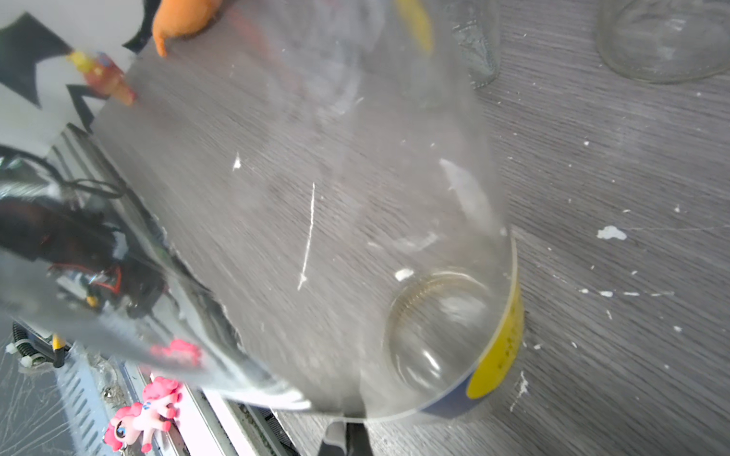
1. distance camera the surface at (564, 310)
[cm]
around 15.6 centimeters
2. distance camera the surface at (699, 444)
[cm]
around 12.4 centimeters
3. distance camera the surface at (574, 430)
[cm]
around 13.8 centimeters
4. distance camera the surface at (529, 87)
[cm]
around 20.4 centimeters
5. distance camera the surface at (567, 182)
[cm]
around 17.6 centimeters
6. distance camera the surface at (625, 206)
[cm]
around 16.3 centimeters
